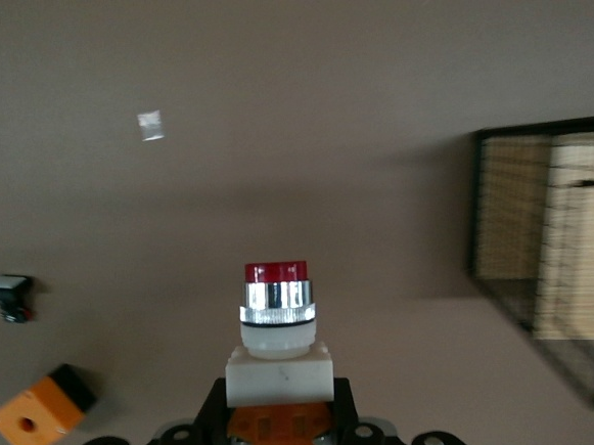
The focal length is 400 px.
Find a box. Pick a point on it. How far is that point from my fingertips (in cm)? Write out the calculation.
Where the fingertips would meet: at (282, 399), depth ≈ 16.4 cm
Box: at (34, 419), depth ≈ 48.4 cm
Forward = object depth − fingertip depth = 48.4 − 16.4 = 32.0 cm
Right of the fingertips ≈ -32.7 cm
Down from the fingertips ≈ 14.7 cm
Straight-line distance = √(forward² + right² + down²) = √(32.0² + (-32.7)² + 14.7²) = 48.1 cm
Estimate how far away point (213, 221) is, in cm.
46.6
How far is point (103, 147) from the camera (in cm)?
45.5
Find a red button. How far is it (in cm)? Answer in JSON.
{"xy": [276, 343], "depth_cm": 14.5}
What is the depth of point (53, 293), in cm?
51.2
